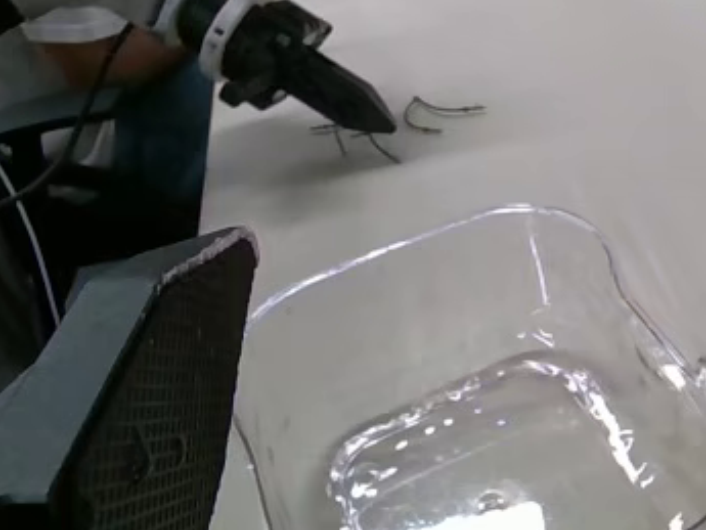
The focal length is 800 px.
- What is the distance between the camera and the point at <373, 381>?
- 36.9 centimeters
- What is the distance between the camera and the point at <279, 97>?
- 48.9 centimeters
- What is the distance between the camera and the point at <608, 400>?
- 32.8 centimeters
